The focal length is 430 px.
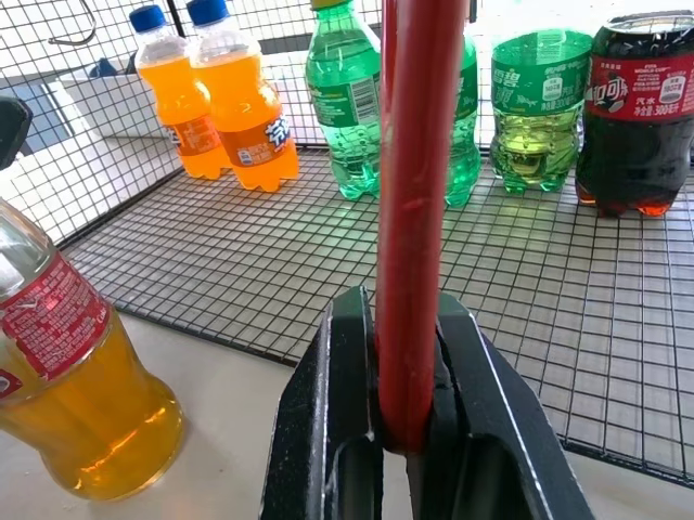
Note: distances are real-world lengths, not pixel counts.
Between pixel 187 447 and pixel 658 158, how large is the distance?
32.4 centimetres

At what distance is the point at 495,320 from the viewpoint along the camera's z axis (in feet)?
0.79

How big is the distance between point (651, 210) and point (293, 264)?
0.25 meters

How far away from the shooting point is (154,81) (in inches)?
16.20

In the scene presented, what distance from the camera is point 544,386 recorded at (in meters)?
0.20

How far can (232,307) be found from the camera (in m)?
0.30

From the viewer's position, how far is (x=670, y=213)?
0.939 feet

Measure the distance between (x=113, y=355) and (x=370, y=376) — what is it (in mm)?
166

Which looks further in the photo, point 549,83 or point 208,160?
point 208,160

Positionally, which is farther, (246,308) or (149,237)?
(149,237)

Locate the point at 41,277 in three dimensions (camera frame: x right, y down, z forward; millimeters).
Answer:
(-116, 7, 163)

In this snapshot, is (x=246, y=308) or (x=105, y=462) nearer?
(x=105, y=462)

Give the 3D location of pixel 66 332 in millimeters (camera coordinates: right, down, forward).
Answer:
(-110, 29, 169)

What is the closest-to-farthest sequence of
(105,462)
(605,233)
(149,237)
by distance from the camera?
(105,462) < (605,233) < (149,237)

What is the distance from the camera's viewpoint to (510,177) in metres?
0.33

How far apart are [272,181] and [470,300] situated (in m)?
0.24

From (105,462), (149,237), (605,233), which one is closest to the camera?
(105,462)

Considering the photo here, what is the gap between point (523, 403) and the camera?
6.2 cm

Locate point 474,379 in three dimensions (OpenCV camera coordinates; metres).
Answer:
(0.020, 0.018, 0.064)

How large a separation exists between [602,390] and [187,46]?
43.8 centimetres

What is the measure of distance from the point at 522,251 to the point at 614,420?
126 mm

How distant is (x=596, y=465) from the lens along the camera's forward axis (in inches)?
6.70

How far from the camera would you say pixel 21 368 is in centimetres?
16.0
